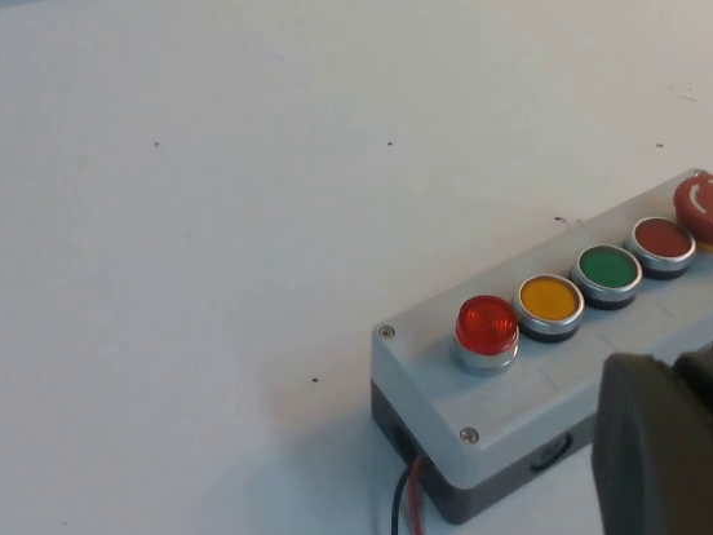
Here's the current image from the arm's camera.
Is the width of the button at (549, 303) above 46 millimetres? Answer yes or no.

no

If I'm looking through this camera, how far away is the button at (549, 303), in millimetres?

326 millimetres

